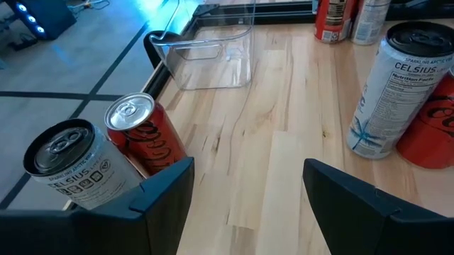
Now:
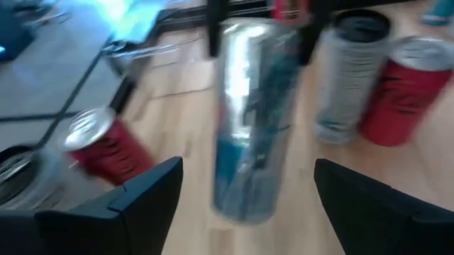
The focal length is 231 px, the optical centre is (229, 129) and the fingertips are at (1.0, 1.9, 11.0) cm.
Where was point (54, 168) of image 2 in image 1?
[99, 145]
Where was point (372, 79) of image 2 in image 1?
[425, 96]
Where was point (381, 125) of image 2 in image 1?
[424, 145]
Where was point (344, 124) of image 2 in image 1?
[383, 139]
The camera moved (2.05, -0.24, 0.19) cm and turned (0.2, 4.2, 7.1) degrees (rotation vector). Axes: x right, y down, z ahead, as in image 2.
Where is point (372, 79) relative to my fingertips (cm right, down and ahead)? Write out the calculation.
Same point in image 1: (425, 96)
Lens distortion: small
Without the rotation = (425, 96) rotated by (-0.2, -4.2, -7.1) degrees = (392, 77)
Parallax in x = 392 − 372 = 20 px
Pixels from centre = 392 − 229 = 163 px
Depth = (focal length × move right − pixels from centre × move ahead) ÷ parallax = (231 × 2.05 − 163 × 0.19) ÷ 20 = (473.55 − 30.97) ÷ 20 = 442.58 ÷ 20 = 22.1 cm
Right of the camera ≈ 13.9 cm
Down from the camera ≈ -4.9 cm
From the fingertips = (right, down, depth) − fingertips = (13.9, -4.9, 22.1) − (1.0, 1.9, 11.0) = (12.9, -6.8, 11.1) cm
If I closed now, would that point be between the fingertips? no
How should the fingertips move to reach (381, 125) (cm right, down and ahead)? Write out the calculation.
Same point in image 1: (424, 145)
Lens distortion: small, but the point shifts too little to triangulate reliably
Depth by eye ≈ 27.0 cm
Right of the camera ≈ 18.0 cm
Down from the camera ≈ -0.5 cm
From the fingertips = (right, down, depth) − fingertips = (18.0, -0.5, 27.0) − (1.0, 1.9, 11.0) = (17.0, -2.4, 16.0) cm
If I closed now, would that point be between the fingertips? no
